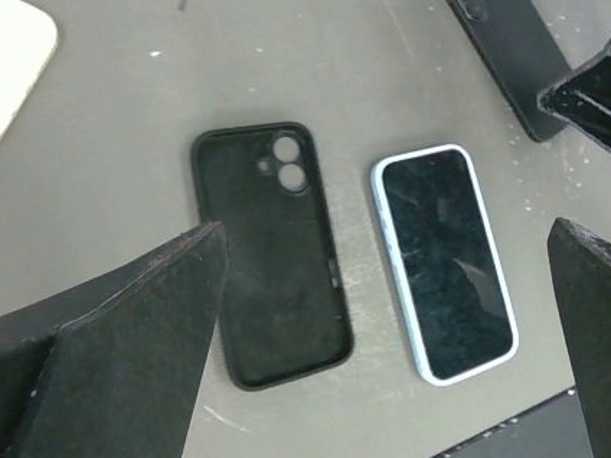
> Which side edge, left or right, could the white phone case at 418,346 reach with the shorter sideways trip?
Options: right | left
right
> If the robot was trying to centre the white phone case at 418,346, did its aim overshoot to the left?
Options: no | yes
yes
